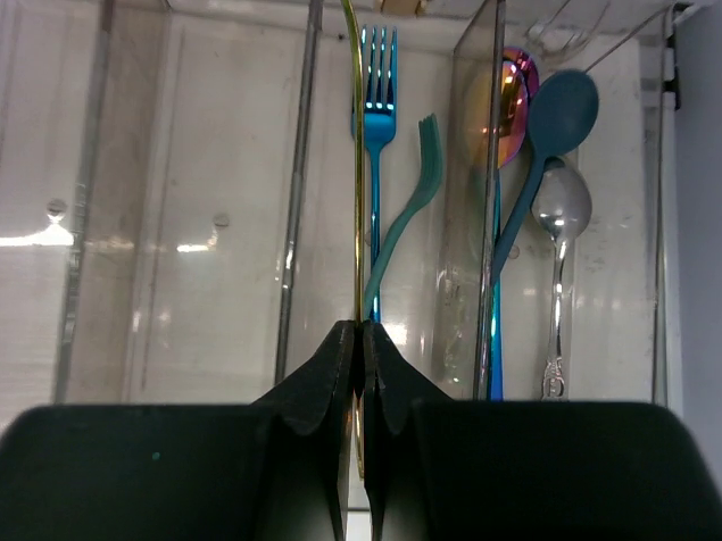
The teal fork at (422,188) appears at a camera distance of 0.239 m.
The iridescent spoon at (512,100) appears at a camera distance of 0.229 m.
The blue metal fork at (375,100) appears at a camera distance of 0.229 m.
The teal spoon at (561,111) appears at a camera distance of 0.236 m.
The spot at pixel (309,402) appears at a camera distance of 0.080 m.
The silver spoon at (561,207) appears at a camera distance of 0.244 m.
